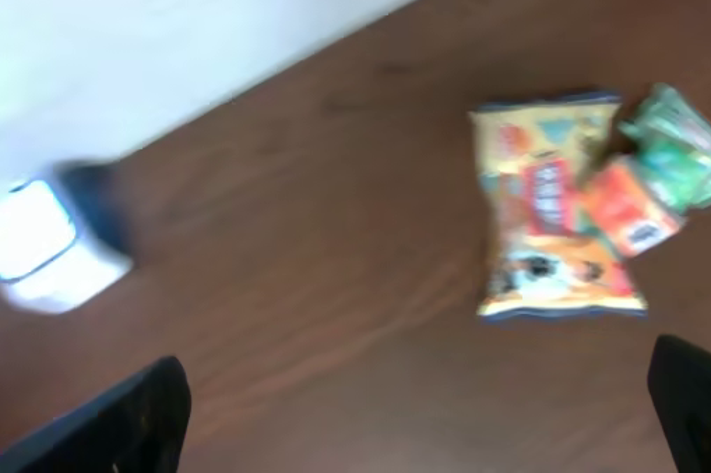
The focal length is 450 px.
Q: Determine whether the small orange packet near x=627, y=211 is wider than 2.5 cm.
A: yes
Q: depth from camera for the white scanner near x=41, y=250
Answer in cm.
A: around 46 cm
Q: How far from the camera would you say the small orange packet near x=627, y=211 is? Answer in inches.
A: around 15 in
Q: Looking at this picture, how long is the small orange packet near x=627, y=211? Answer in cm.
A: around 7 cm
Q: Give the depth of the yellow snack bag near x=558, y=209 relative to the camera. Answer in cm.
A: around 42 cm
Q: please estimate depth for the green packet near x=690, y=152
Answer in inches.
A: around 16 in
